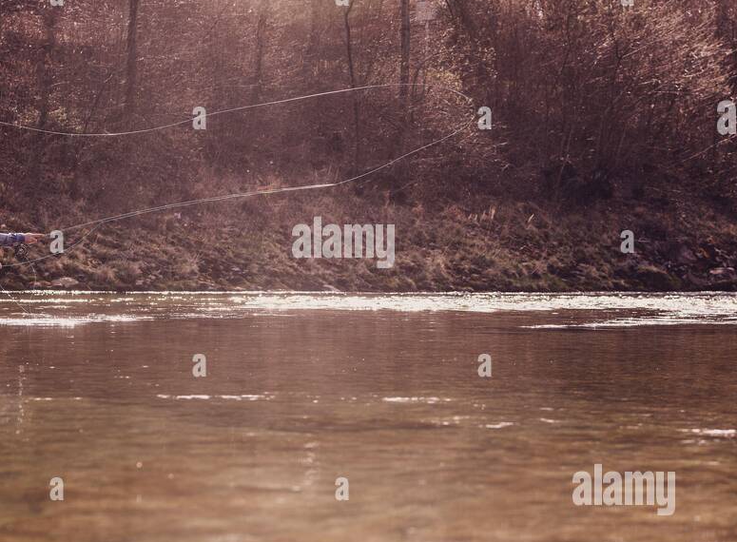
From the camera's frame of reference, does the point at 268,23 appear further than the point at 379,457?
Yes

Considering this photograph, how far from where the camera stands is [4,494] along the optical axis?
7.63 m

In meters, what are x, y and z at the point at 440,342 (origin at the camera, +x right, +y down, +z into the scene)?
(0.90, 0.89, 17.79)

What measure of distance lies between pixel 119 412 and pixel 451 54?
1260 inches

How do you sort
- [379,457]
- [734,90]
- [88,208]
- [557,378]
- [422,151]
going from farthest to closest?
[734,90] → [422,151] → [88,208] → [557,378] → [379,457]

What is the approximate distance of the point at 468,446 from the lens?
946 centimetres

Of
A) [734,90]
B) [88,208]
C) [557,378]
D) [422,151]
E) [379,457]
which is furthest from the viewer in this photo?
[734,90]

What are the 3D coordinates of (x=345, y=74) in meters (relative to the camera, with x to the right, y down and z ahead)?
(-0.68, -5.84, 42.72)

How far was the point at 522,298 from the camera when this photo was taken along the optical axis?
2963 cm

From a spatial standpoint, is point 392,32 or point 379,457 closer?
point 379,457

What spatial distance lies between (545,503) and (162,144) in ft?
96.7

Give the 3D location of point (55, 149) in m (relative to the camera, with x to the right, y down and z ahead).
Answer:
(-7.52, -2.92, 34.38)

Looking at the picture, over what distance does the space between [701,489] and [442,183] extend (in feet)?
97.9

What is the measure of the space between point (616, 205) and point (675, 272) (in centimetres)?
360

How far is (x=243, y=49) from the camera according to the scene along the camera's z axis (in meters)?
42.4

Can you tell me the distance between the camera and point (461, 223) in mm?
35248

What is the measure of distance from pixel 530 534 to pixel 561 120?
111 feet

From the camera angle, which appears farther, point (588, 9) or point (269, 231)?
point (588, 9)

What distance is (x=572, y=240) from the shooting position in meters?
35.9

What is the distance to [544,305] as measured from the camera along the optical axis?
27.0m

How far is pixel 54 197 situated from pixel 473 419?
914 inches

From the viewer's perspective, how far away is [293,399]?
11.9m

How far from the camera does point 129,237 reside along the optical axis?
30.7 m
